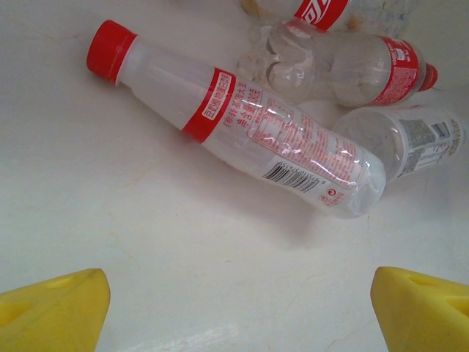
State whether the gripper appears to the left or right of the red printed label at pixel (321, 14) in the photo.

Left

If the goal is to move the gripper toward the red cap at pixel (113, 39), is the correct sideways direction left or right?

Left

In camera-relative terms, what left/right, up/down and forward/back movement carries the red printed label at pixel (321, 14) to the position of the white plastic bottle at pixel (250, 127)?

Left 5.7 cm / down 9.5 cm / back 5.2 cm

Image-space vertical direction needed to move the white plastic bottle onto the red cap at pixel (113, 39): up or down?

Up

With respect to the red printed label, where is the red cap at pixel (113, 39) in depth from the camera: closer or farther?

Closer

